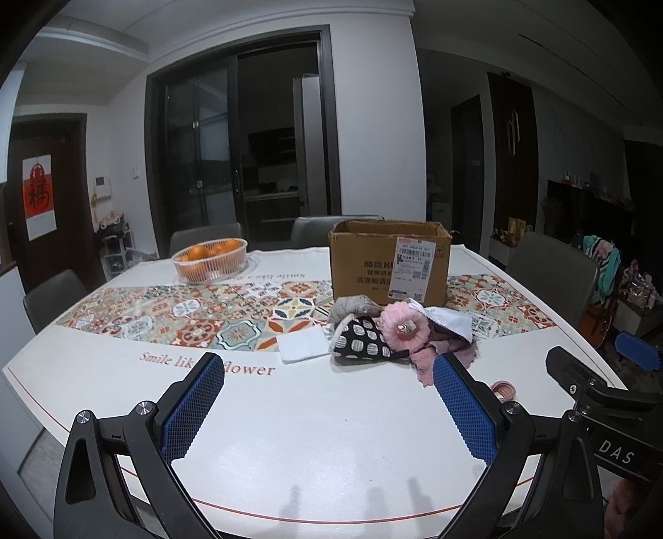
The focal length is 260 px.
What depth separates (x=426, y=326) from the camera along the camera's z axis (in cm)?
35.2

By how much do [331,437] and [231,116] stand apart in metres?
2.013

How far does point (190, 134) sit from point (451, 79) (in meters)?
3.157

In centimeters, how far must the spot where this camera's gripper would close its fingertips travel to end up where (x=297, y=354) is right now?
27.2

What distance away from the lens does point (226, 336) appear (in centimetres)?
44.3

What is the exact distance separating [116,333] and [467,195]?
371.3cm

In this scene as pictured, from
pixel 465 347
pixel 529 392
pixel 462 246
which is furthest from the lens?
pixel 462 246

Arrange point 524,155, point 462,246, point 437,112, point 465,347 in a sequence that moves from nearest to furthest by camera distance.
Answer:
point 465,347 < point 462,246 < point 524,155 < point 437,112

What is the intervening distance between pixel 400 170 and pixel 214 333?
154.6cm

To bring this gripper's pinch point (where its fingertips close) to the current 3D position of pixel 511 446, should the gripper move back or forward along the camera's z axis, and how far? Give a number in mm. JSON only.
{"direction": "back", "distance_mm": 84}

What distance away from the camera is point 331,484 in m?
0.195

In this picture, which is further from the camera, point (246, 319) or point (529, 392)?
point (246, 319)

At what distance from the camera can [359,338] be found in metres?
0.355

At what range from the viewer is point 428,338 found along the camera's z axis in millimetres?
356

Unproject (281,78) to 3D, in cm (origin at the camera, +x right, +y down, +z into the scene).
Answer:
(-60.0, -257.5, 241.9)

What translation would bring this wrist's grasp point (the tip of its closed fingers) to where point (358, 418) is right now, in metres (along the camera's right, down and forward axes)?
(0.036, 0.129, 0.144)

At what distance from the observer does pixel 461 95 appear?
2395mm

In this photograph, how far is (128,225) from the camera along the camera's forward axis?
1756 millimetres

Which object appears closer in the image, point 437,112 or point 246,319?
point 246,319

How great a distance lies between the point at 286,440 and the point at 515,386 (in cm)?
31.9

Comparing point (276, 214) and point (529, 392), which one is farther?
point (276, 214)

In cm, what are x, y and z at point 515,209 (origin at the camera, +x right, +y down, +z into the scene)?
(210.1, -82.1, 222.2)

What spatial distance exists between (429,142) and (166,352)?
4.183m

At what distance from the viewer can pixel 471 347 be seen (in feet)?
1.148

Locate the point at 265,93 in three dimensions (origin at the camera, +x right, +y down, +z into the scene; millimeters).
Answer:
(-932, -2791, 2945)

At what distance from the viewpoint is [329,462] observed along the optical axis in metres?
0.221

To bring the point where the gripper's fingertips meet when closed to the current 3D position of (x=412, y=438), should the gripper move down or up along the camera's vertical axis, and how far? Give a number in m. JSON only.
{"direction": "down", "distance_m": 0.141}
